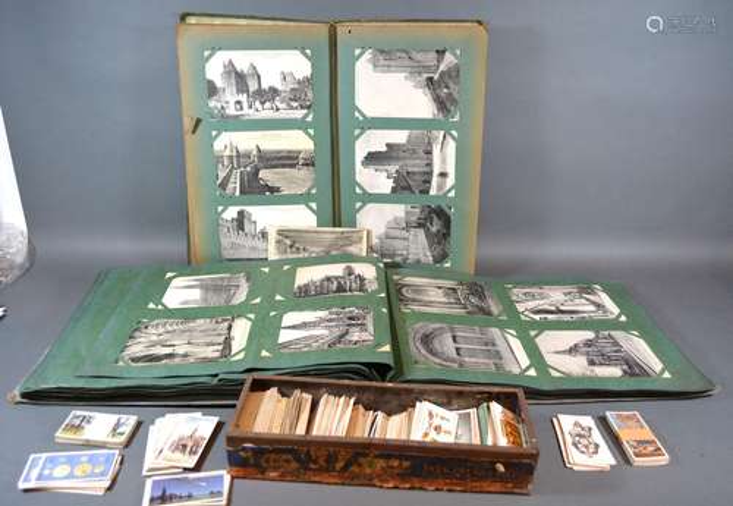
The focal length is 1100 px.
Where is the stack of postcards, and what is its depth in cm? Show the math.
Location: (71, 471)
Opposite edges: (21, 475), (119, 468)
Apparent span = √((119 − 21)² + (475 − 468)²) = 98 px
True span ≈ 9.4 cm
Depth = focal length × true span ÷ apparent span = 1100 × 9.4 ÷ 98 = 105.5 cm
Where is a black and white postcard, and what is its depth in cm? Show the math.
Location: (185, 341)
Opposite edges: (122, 349), (248, 333)
Apparent span = √((248 − 122)² + (349 − 333)²) = 127 px
True span ≈ 13.9 cm
Depth = focal length × true span ÷ apparent span = 1100 × 13.9 ÷ 127 = 120.4 cm
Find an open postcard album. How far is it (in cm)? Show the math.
Location: (354, 332)
Opposite edges: (66, 332), (711, 385)
Apparent span = √((711 − 66)² + (385 − 332)²) = 647 px
True span ≈ 72.0 cm
Depth = focal length × true span ÷ apparent span = 1100 × 72.0 ÷ 647 = 122.4 cm
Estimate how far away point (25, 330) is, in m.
1.271
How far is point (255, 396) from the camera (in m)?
1.115
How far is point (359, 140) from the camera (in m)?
1.344
